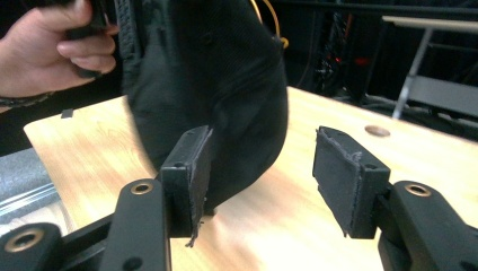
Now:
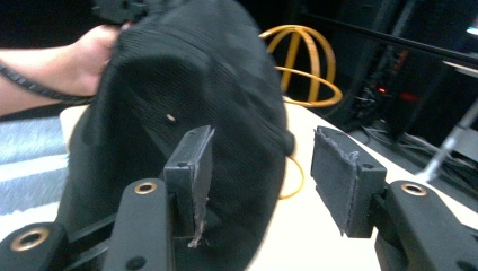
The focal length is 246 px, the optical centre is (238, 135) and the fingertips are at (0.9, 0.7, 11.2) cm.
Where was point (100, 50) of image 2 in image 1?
[46, 34]
